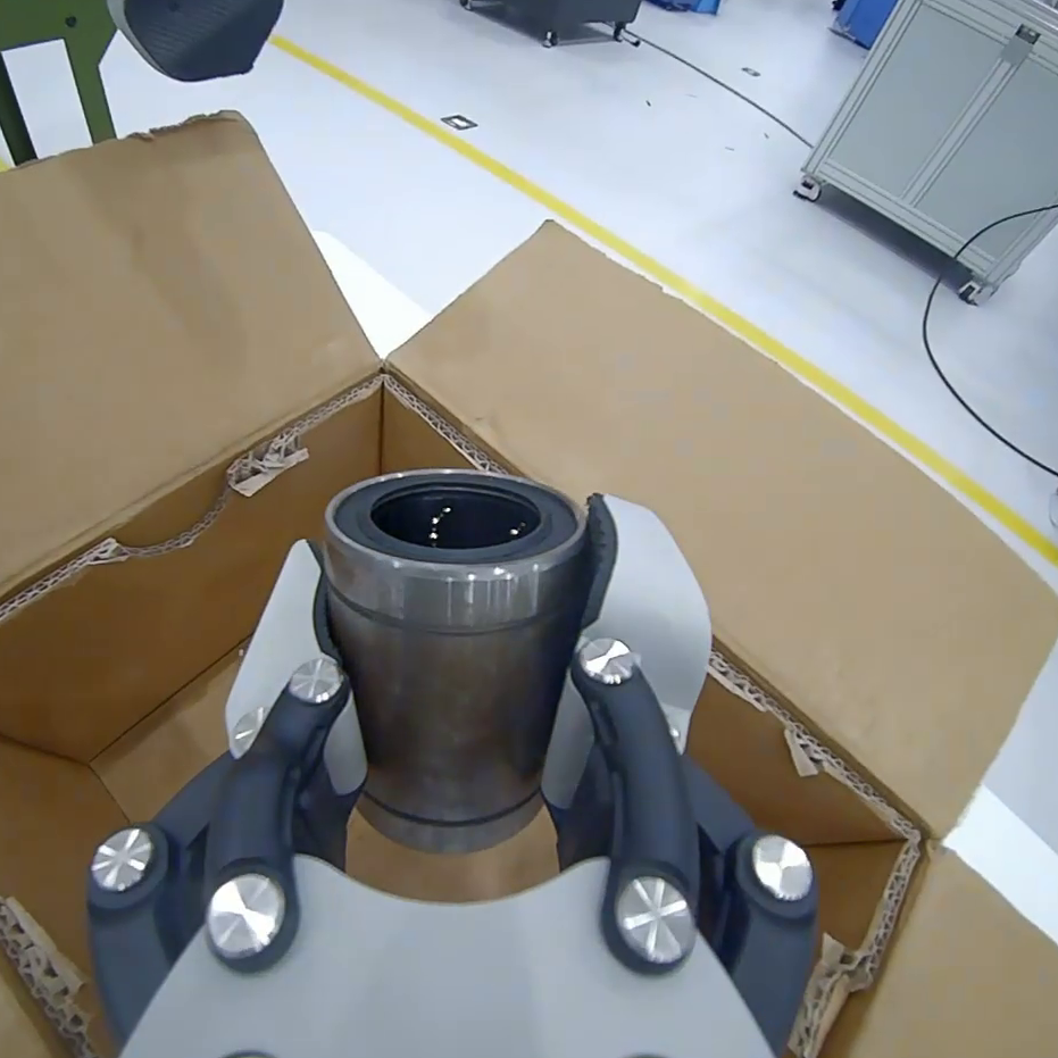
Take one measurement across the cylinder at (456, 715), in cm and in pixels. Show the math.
Actual size ≈ 7.9 cm
Edges: (456, 471), (456, 851)
Apparent size = 851 - 471 = 380 px
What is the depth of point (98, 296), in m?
0.193
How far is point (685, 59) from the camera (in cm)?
302.8
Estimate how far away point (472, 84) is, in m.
2.429
